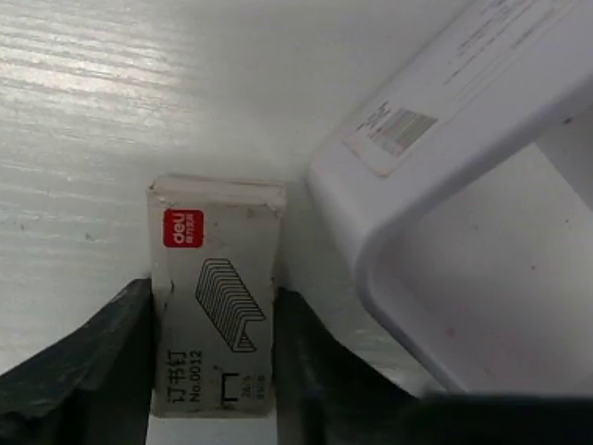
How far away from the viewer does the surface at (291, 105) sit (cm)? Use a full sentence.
From the lens, the surface at (291, 105) is about 14.1 cm away.

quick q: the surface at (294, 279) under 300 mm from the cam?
yep

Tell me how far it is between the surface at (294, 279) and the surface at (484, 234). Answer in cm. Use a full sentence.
The distance of the surface at (294, 279) from the surface at (484, 234) is about 4.6 cm.

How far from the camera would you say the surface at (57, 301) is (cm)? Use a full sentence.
The distance between the lens and the surface at (57, 301) is 14.6 cm.

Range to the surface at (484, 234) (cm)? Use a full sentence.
The surface at (484, 234) has a depth from the camera of 15.1 cm.

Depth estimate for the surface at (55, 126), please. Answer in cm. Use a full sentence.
The surface at (55, 126) has a depth from the camera of 13.7 cm.

